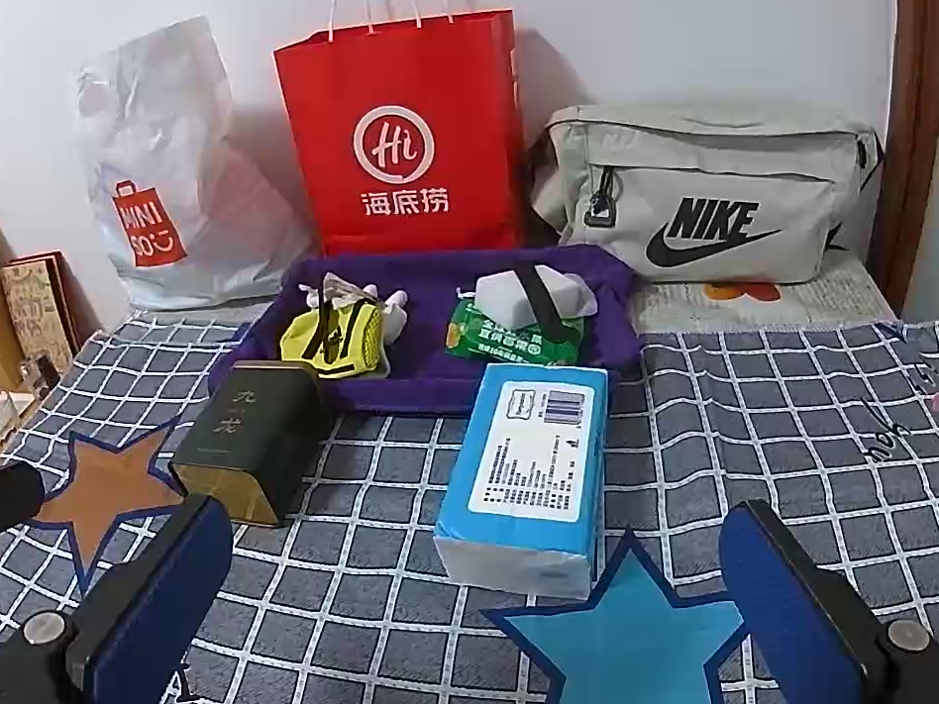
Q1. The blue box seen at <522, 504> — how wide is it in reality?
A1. ~3.6 in.

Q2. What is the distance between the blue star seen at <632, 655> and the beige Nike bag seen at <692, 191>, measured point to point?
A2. ~17.2 in.

